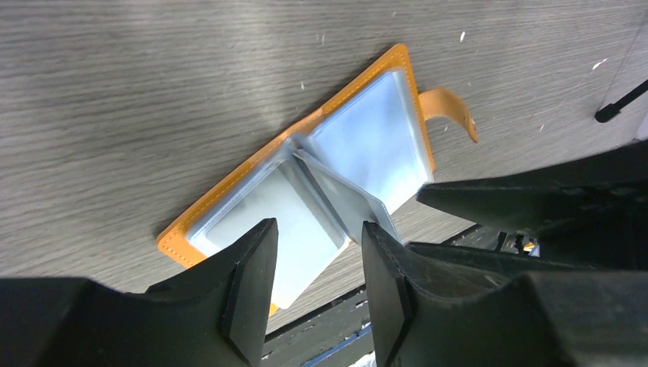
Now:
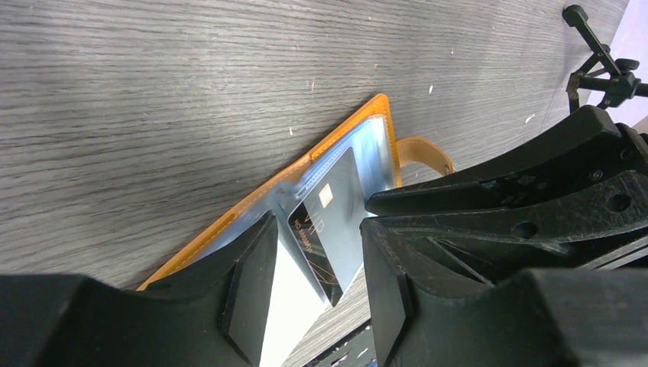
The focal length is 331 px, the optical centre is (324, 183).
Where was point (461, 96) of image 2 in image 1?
[502, 42]
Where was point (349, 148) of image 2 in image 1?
[365, 102]
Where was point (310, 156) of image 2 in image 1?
[323, 110]
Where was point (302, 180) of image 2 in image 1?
[315, 133]
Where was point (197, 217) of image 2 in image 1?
[217, 165]
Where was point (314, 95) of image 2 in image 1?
[325, 48]
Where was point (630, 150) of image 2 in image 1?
moved
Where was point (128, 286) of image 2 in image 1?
[163, 221]
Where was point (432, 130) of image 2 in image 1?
[465, 81]
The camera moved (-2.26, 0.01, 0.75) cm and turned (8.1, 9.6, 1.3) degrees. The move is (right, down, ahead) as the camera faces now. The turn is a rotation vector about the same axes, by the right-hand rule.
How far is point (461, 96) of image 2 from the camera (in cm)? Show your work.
Match in image 1: (502, 42)
Lens distortion: small
Without the rotation = (502, 42) rotated by (-8.1, -9.6, -1.3) degrees = (427, 99)
Disparity in x = 427 − 461 = -34 px
Pixels from centre = 427 − 324 = 103 px
Depth = (focal length × move right − pixels from centre × move ahead) ÷ disparity = (331 × (-2.26) − 103 × 0.75) ÷ (-34) = (-748.06 − 77.25) ÷ (-34) = -825.31 ÷ (-34) = 24.3 cm
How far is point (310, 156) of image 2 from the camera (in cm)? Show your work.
Match in image 1: (323, 110)
Lens distortion: small
Without the rotation = (323, 110) rotated by (-8.1, -9.6, -1.3) degrees = (266, 158)
Disparity in x = 266 − 310 = -44 px
Pixels from centre = 266 − 324 = -58 px
Depth = (focal length × move right − pixels from centre × move ahead) ÷ disparity = (331 × (-2.26) − (-58) × 0.75) ÷ (-44) = (-748.06 − (-43.5)) ÷ (-44) = -704.56 ÷ (-44) = 16.0 cm
